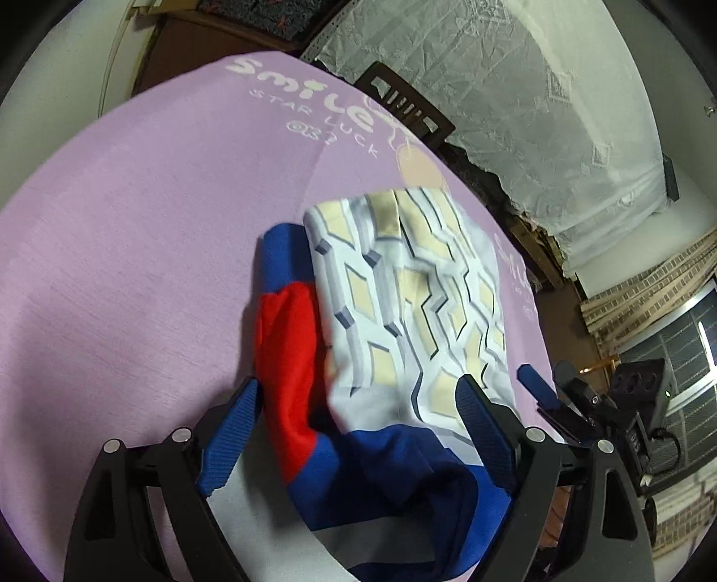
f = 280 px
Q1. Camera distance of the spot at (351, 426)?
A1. Close to 11.2 centimeters.

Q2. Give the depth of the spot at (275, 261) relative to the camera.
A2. 15.1 centimeters.

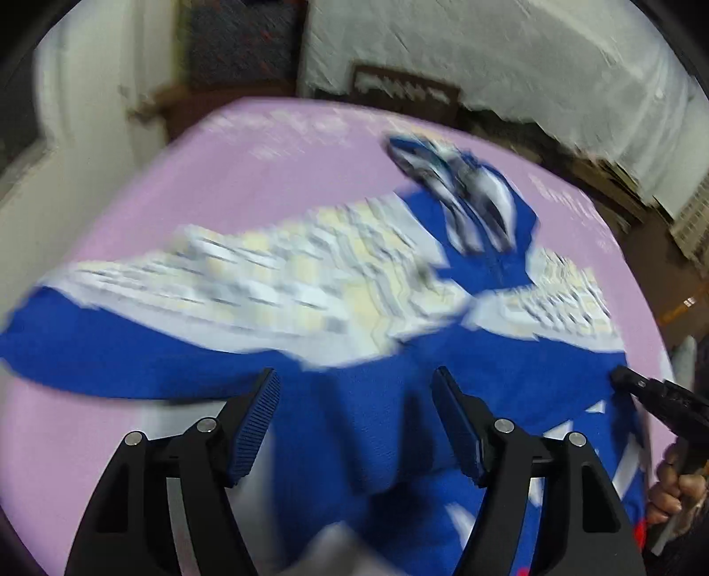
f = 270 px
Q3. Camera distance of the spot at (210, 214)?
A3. Close to 22.4 centimeters.

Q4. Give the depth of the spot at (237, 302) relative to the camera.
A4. 17.3 centimeters.

